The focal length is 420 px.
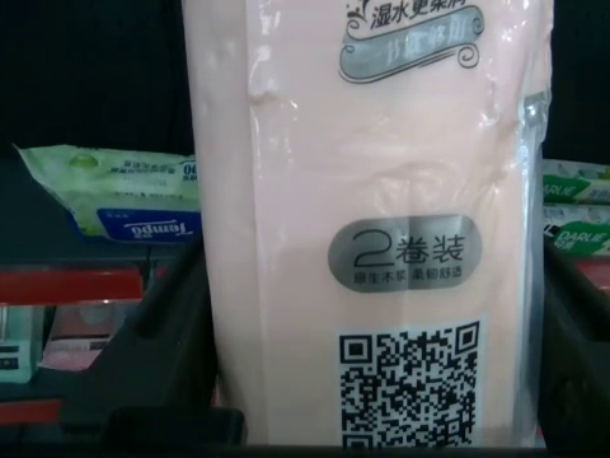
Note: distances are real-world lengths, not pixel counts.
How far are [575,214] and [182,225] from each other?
0.425 meters

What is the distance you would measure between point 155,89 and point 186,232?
30.5 cm

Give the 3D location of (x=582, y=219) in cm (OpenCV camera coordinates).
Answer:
(31.2, -1.1, 45.5)

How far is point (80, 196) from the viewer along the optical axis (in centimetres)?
35.7

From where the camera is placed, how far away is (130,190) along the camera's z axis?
0.354 metres

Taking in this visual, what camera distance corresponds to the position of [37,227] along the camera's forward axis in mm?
439

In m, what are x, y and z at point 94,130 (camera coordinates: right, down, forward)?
(-0.291, -0.136, 0.592)

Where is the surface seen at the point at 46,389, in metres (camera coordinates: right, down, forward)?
(-0.430, 0.268, 0.714)

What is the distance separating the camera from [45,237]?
0.431 meters

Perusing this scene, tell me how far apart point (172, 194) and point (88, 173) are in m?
0.070

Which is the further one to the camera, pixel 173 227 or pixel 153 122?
pixel 153 122

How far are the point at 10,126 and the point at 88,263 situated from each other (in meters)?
0.298

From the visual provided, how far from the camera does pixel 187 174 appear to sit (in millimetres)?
368

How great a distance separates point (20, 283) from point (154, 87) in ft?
1.065

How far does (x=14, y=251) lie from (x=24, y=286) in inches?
1.46

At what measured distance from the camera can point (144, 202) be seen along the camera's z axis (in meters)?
0.363

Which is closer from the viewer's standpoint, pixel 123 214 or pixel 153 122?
pixel 123 214

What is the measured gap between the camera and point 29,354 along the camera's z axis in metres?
0.711

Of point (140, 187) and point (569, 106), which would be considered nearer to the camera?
point (140, 187)

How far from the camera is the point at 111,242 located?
0.425 metres

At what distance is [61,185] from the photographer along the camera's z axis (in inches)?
13.82
